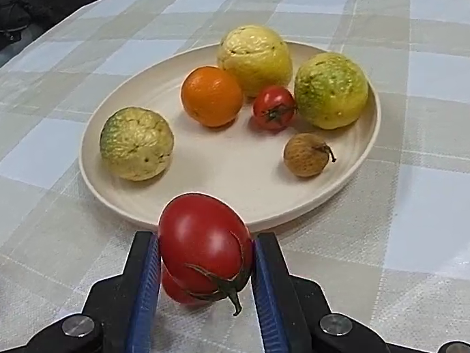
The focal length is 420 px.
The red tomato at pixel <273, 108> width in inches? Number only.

1.1

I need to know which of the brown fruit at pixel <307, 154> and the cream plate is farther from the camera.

cream plate

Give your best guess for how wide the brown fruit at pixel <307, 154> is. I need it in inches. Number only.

1.0

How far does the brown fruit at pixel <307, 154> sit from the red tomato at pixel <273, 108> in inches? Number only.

1.8

